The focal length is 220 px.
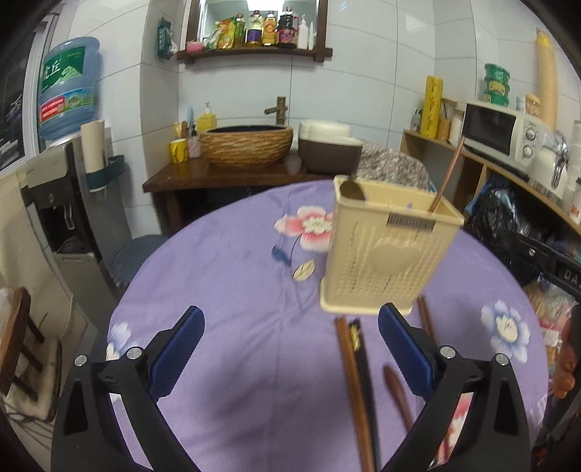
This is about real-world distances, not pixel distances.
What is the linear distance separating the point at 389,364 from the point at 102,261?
0.928m

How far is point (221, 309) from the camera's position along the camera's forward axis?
0.269 meters

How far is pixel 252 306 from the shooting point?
277 mm

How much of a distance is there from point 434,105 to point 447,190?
0.485 meters

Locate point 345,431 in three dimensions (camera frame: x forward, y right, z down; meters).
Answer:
(0.152, 0.052, 0.180)

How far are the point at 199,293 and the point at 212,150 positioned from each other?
618 millimetres

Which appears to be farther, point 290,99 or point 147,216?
point 290,99

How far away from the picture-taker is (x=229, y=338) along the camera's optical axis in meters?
0.236

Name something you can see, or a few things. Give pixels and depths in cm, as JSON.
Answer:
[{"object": "beige utensil holder", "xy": [388, 250], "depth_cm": 21.1}, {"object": "wooden spoon", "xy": [397, 391], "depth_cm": 17.4}, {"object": "round table", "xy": [225, 275], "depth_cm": 31.9}]

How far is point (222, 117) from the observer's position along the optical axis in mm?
980

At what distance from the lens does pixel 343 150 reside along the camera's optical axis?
67.9 centimetres

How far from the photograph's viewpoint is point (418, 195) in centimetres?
23.9

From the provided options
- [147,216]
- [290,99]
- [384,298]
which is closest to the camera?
[384,298]

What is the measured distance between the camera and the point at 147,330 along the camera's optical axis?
22.4 cm

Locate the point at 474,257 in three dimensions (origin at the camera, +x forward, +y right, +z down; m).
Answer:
(0.381, 0.420, 0.030)

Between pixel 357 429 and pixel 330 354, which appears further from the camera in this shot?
pixel 330 354

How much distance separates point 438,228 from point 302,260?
21.8 cm

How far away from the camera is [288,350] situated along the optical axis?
22.9cm
